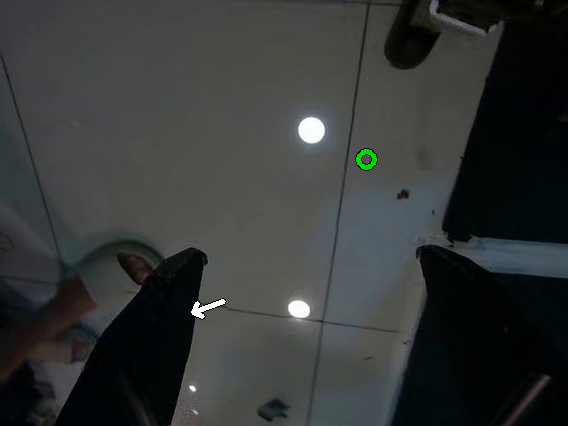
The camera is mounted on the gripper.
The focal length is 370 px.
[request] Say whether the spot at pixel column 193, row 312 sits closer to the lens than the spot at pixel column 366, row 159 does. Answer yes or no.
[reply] Yes.
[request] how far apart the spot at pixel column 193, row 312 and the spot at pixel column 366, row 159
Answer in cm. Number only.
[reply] 56.9
